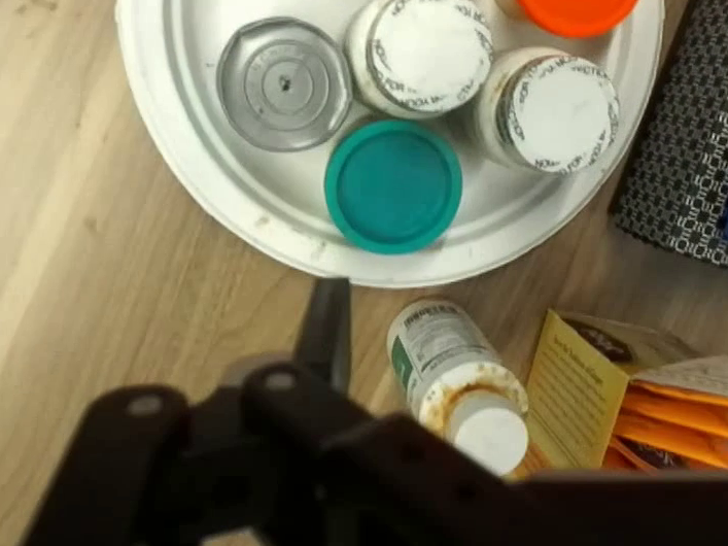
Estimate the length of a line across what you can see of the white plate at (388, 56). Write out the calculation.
True size ≈ 21.5 cm
Edges: (124, 56), (657, 56)
Apparent size = 657 - 124 = 533 px
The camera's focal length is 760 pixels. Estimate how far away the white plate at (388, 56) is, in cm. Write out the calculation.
Depth = focal length · true size / apparent size = 760 · 21.5 / 533 = 30.7 cm
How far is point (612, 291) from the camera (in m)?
0.360
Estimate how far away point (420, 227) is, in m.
0.282
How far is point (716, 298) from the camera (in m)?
0.371
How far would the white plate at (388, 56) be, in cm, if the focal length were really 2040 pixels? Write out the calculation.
Depth = focal length · true size / apparent size = 2040 · 21.5 / 533 = 82.3 cm
